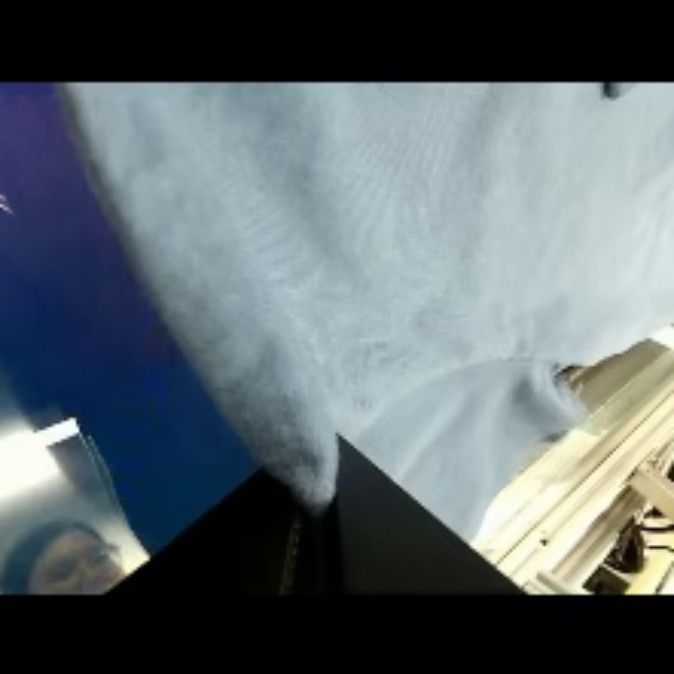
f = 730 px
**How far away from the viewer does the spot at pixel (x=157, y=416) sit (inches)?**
I'd estimate 6.0 in.

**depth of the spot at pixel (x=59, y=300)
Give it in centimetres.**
About 12.1 cm from the camera.

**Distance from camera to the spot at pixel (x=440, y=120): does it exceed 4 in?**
yes

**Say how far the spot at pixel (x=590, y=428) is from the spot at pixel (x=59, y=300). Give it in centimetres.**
It's about 41.9 cm.

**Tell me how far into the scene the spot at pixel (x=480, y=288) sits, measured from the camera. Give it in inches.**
Looks like 8.9 in.

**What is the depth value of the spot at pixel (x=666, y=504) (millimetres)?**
The depth is 553 mm.

